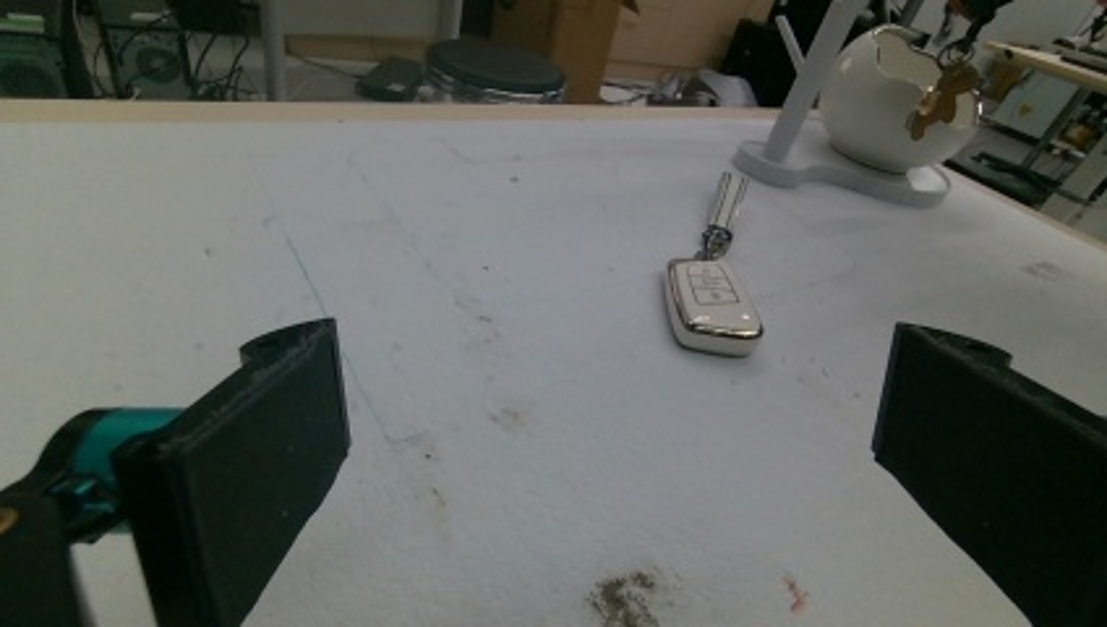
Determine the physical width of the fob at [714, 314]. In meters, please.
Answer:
0.040
